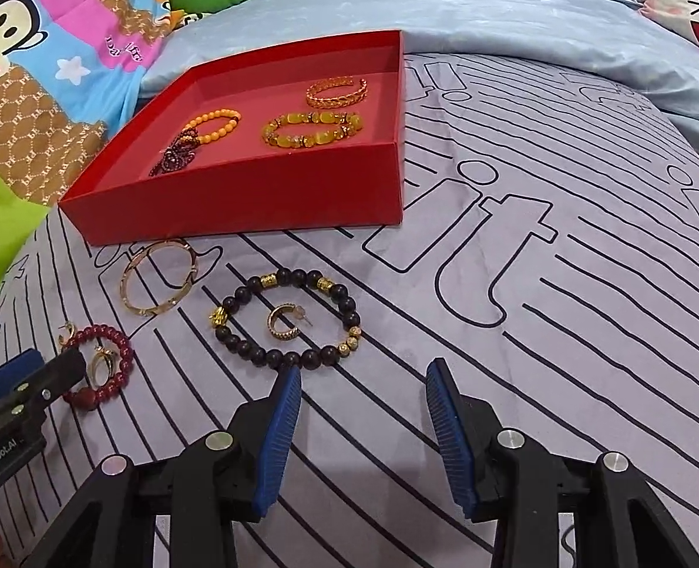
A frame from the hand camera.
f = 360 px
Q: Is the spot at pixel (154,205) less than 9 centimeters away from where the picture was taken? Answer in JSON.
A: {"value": false}
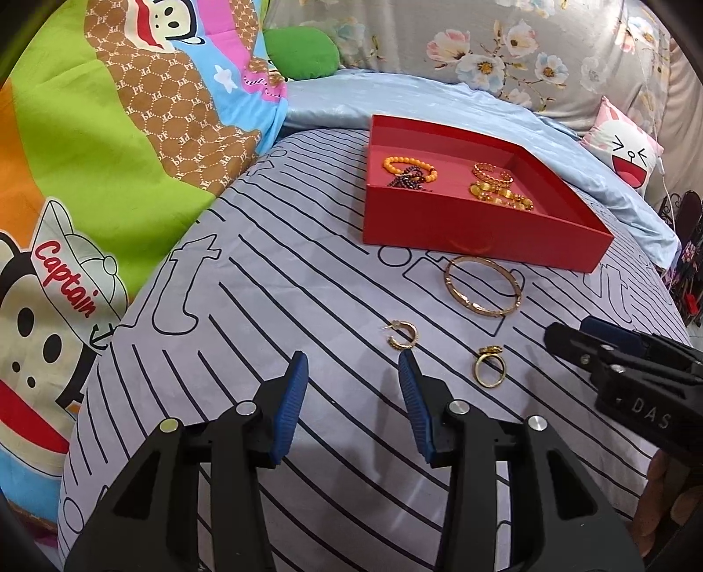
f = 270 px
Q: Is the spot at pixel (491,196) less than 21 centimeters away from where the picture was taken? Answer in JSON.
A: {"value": false}
